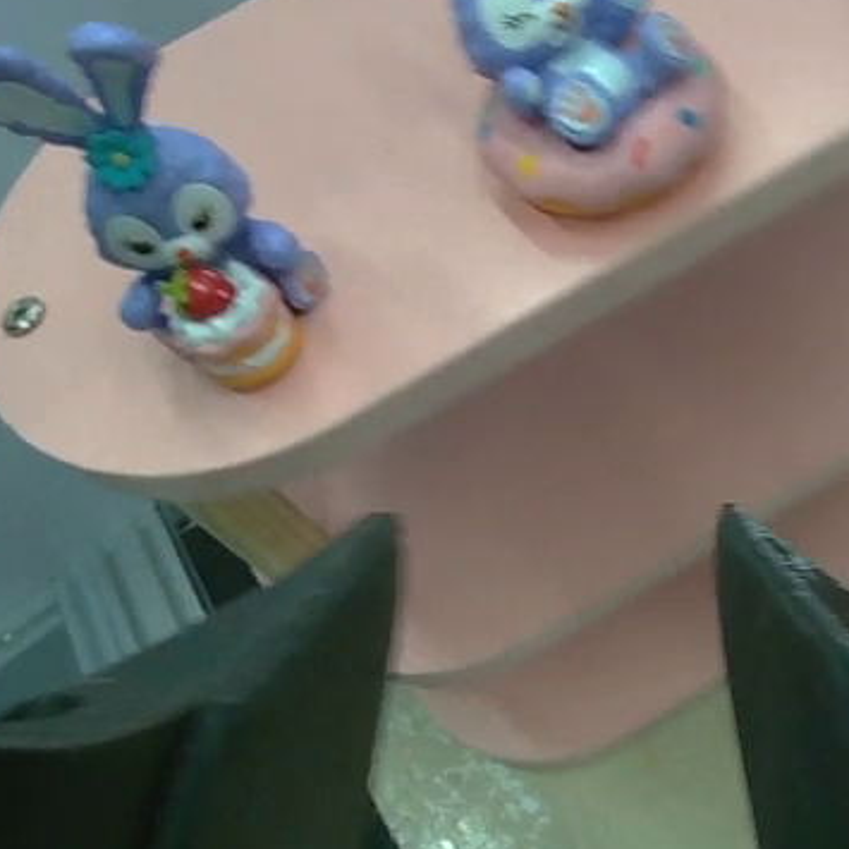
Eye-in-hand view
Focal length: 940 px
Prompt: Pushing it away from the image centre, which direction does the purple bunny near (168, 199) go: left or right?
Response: left

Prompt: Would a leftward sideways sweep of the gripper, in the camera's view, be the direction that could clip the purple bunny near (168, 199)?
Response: yes

